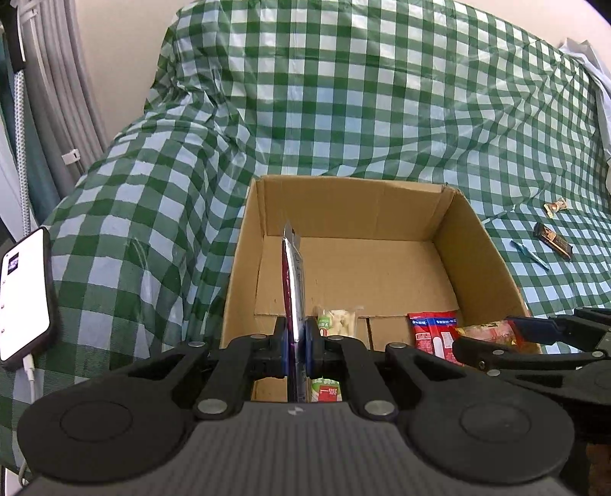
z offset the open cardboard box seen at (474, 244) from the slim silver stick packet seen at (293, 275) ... 169 millimetres
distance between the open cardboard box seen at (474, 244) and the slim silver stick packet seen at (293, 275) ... 281 millimetres
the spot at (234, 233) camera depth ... 461 millimetres
